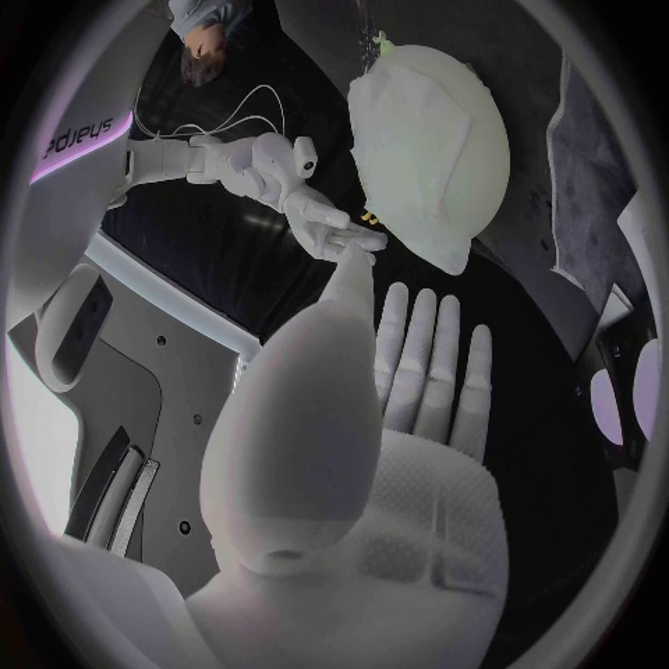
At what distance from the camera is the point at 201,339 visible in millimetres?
1194

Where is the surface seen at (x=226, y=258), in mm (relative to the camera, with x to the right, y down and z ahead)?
(-763, -424, 1122)

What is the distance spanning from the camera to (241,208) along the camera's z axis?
0.939 m

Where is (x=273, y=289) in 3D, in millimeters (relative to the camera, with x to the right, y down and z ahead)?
(-488, -284, 1369)

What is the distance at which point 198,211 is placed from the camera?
2.843ft

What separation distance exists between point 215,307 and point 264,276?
50.7 cm

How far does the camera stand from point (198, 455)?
0.955 metres

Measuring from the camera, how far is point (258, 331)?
162.2 cm

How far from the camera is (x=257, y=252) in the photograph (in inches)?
45.39

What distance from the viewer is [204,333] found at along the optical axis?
1220mm

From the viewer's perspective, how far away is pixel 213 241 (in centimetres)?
102.0

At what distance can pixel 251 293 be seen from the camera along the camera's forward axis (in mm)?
1352

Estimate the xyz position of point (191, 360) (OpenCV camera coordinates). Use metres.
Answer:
(-1.033, 0.134, 1.099)

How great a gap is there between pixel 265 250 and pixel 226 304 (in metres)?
0.533

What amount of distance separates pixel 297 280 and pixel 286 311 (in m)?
0.228

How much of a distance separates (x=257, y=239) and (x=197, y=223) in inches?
16.06

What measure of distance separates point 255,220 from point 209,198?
0.309 meters
